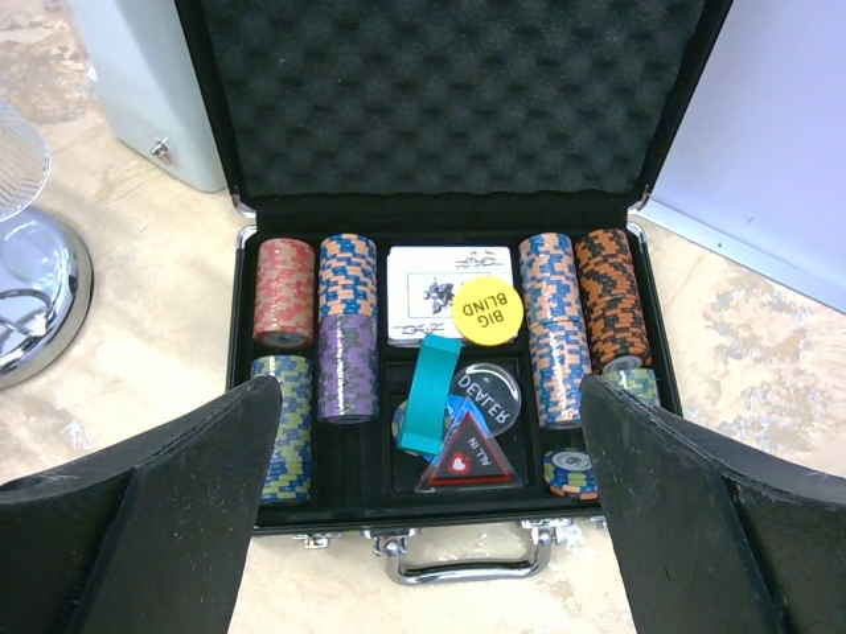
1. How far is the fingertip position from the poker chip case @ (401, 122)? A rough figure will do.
24 centimeters.
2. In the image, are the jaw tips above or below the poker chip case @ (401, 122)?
Below.
